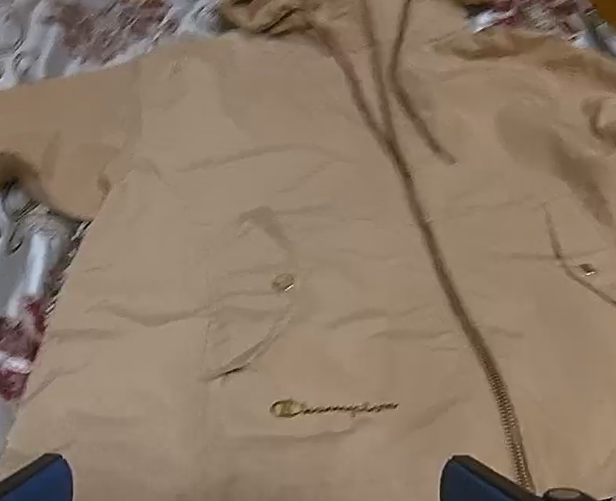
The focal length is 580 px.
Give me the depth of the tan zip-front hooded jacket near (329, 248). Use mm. It's 440 mm away.
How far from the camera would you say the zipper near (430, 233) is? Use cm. 46.8 cm from the camera.
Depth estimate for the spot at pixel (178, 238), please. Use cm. Depth: 43.0 cm.
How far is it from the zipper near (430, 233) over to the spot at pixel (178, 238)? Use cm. About 20.2 cm apart.
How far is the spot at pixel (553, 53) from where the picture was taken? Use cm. Maybe 58.1 cm.
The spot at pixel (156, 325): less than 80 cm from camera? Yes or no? yes
